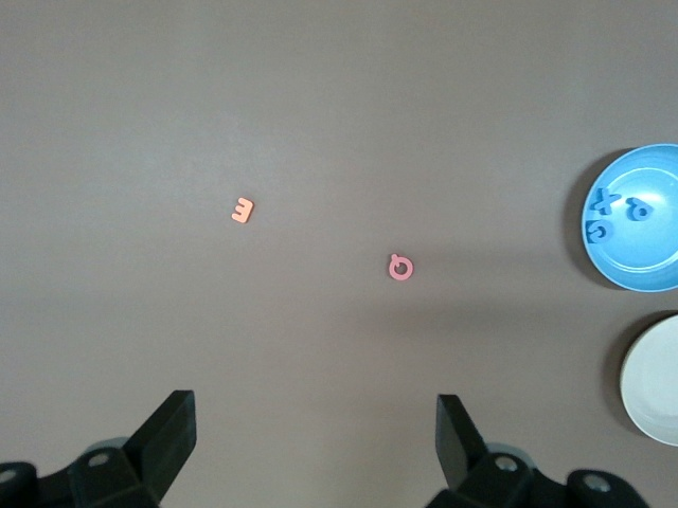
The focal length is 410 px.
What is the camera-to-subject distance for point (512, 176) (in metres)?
0.565

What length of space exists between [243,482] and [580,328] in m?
0.552

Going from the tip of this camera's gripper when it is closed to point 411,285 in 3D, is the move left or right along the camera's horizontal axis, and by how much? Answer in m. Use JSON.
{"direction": "right", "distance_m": 0.109}

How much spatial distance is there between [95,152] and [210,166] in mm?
161

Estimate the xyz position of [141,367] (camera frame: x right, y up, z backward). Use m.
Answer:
(-0.297, -0.162, -0.604)

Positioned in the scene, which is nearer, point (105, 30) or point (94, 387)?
point (105, 30)

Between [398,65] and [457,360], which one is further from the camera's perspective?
[457,360]

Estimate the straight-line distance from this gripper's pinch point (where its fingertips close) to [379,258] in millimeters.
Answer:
425

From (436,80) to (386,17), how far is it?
0.352ft

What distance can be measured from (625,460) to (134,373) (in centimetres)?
74.7

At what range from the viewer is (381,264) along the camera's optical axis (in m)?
0.581

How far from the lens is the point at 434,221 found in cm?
57.3

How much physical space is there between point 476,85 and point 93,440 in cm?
76.1

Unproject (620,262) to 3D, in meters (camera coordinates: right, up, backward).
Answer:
(0.392, -0.006, -0.573)

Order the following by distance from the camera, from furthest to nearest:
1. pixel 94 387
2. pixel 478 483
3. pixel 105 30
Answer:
pixel 94 387 → pixel 105 30 → pixel 478 483

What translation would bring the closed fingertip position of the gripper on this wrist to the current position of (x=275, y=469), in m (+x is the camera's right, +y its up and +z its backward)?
(-0.091, -0.259, -0.457)

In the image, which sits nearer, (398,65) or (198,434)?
(398,65)

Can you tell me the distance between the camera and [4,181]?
573 millimetres

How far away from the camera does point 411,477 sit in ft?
2.033

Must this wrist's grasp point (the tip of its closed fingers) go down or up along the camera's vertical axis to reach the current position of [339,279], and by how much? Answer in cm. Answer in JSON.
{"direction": "up", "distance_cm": 3.2}

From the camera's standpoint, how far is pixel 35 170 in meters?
0.571

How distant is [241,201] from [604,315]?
54.3 cm

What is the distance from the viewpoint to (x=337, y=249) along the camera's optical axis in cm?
57.9

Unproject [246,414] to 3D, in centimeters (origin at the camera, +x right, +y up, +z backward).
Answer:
(-14.3, -23.3, -61.1)

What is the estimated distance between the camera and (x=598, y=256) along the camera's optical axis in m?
0.562

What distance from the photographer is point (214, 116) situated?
0.560 metres

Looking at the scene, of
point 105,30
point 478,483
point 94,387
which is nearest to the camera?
point 478,483
